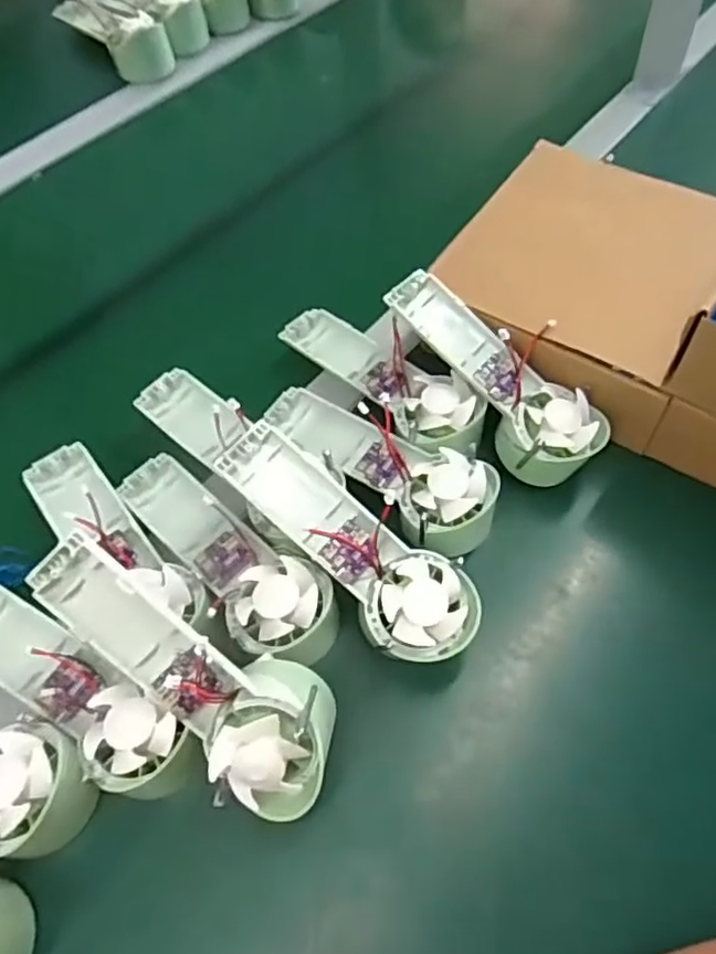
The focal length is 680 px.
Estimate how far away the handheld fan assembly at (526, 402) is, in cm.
47.6
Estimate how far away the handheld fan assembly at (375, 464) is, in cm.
46.4
